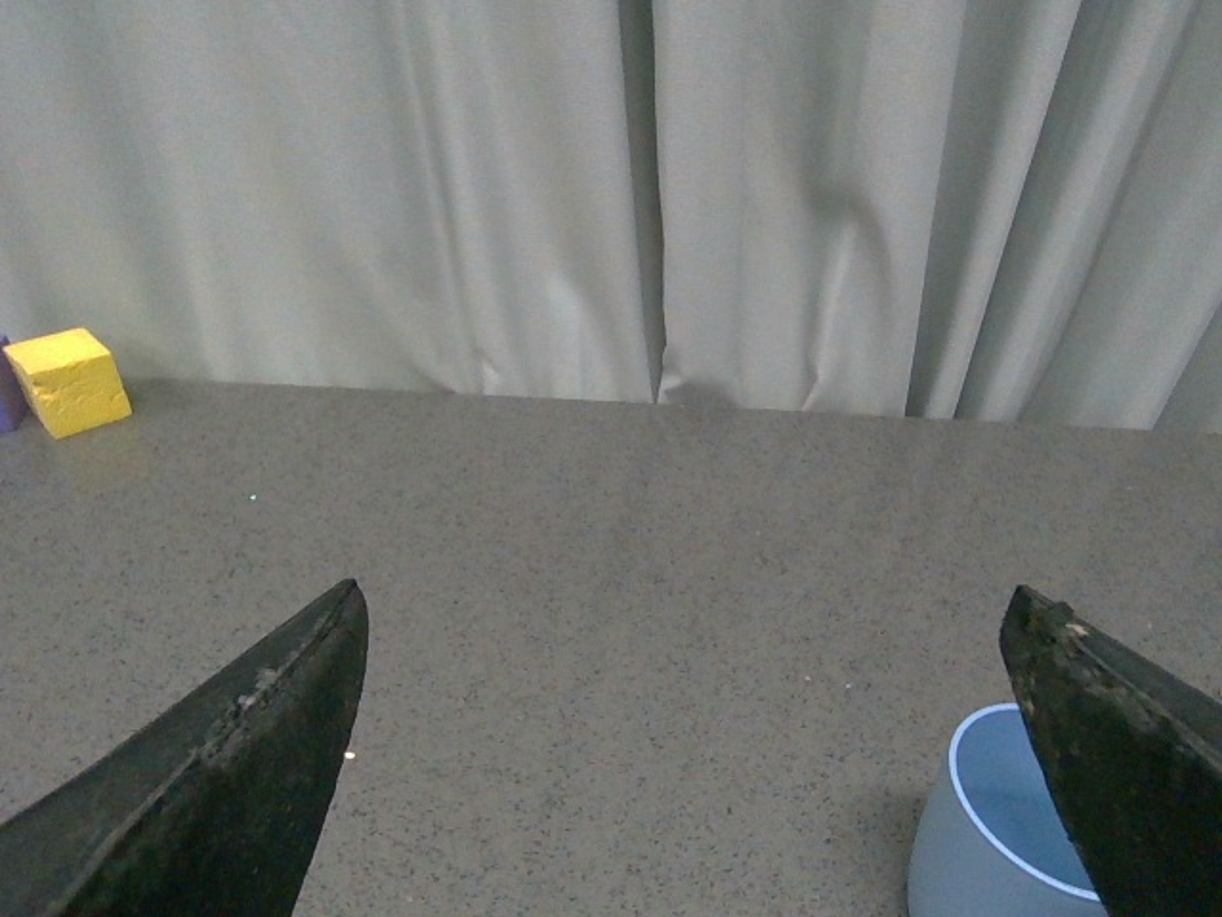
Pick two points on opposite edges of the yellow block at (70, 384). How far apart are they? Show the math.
Physical size: about 8.5 cm
Edge pixels: (51, 334), (88, 431)
Size in pixels = sqrt((88 - 51)^2 + (431 - 334)^2) = 104 px
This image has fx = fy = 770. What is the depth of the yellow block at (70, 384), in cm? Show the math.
Depth = focal length * physical size / size in pixels = 770 * 8.5 / 104 = 62.9 cm
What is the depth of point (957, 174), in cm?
61.0
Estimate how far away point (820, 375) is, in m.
0.683
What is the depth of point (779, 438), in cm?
67.3
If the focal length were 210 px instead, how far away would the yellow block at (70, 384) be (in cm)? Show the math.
Depth = focal length * physical size / size in pixels = 210 * 8.5 / 104 = 17.2 cm
